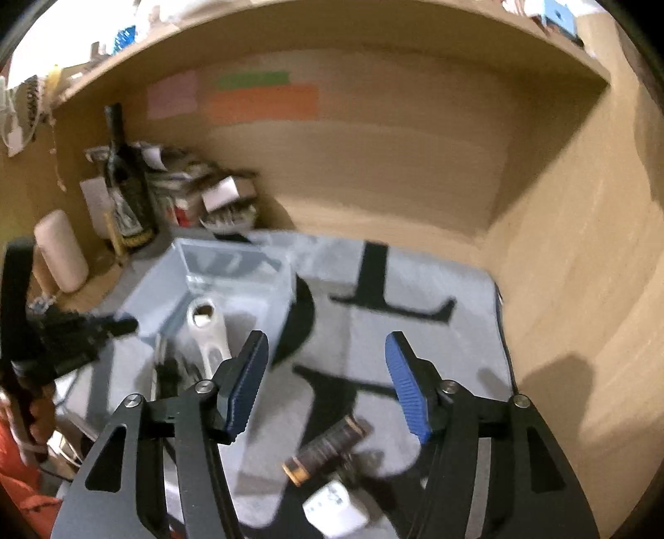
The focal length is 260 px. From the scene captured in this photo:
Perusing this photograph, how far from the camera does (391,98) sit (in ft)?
1.026

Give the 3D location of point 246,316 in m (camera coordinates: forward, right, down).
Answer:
(0.305, -0.098, 0.052)

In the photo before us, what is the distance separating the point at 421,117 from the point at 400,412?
39.6cm

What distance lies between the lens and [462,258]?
0.443 meters

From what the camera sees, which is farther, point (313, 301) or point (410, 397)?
point (313, 301)

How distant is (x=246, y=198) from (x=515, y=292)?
458 millimetres

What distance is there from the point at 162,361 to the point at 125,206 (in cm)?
25.7

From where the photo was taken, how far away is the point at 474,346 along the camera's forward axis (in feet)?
0.897

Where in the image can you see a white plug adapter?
(334,512)

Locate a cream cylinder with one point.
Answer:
(62, 249)

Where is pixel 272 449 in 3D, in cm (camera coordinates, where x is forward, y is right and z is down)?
(18.5, -4.8, 15.4)

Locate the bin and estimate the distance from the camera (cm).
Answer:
(233,265), 30.9 cm

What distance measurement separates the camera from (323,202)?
44.9 centimetres

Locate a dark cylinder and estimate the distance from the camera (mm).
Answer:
(328,450), 180 mm

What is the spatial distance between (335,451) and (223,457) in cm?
10.1

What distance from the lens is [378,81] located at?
0.982 ft

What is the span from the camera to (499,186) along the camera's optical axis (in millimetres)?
343

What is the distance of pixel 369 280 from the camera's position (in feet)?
1.201

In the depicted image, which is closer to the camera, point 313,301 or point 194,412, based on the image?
point 194,412

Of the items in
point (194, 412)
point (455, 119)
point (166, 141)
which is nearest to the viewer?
point (194, 412)

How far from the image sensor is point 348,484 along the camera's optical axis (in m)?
0.161
